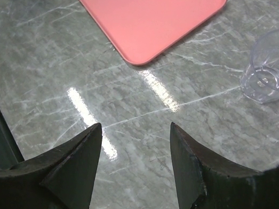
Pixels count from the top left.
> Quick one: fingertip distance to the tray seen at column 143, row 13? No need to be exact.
32 cm
